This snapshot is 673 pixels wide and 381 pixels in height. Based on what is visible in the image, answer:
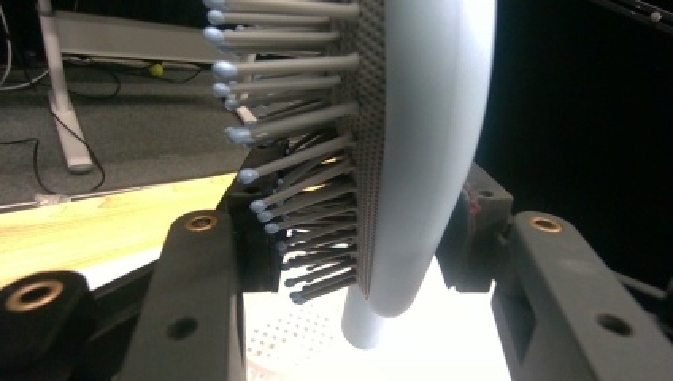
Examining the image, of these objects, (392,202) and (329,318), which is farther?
(329,318)

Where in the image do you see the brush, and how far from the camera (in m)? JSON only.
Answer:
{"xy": [419, 143], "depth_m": 0.060}

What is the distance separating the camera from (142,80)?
1.717 m

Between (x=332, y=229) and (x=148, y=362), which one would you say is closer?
(x=148, y=362)

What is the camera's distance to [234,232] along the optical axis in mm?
77

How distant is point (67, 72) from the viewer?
5.122ft

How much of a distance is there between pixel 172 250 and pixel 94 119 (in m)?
1.661

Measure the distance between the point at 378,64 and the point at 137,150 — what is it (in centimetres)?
152.2

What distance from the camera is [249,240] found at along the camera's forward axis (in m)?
0.085

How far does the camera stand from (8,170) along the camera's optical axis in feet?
3.599

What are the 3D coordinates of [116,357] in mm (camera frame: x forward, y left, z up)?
(64, 41, -31)

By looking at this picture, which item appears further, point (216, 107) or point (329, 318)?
point (216, 107)

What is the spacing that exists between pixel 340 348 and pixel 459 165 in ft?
0.937

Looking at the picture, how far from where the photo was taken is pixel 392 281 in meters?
0.086

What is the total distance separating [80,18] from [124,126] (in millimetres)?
405

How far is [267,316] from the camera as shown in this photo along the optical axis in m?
0.306

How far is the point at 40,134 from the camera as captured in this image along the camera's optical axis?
4.090ft

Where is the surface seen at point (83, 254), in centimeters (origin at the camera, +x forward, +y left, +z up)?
(31.1, 23.1, -5.8)
